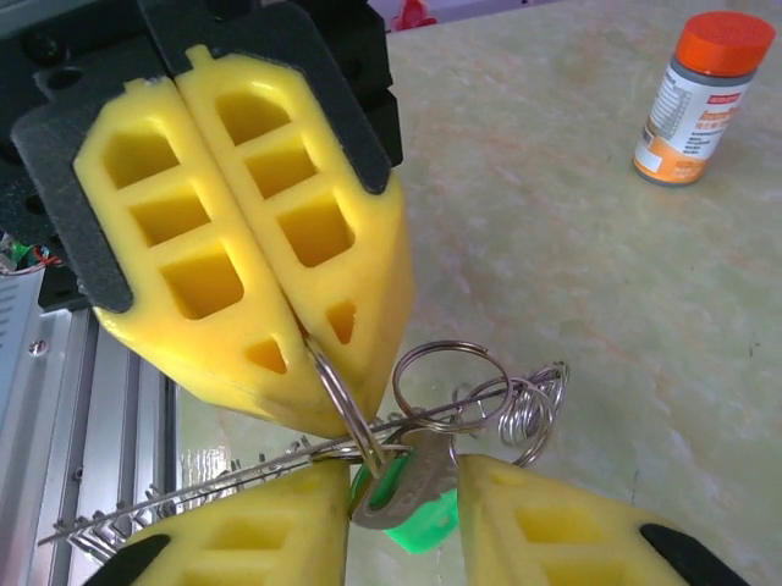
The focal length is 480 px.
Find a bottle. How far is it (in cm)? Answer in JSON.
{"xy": [723, 45], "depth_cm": 28.9}
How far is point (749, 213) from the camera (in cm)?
34.7
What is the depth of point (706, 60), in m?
0.298
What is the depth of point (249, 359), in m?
0.070
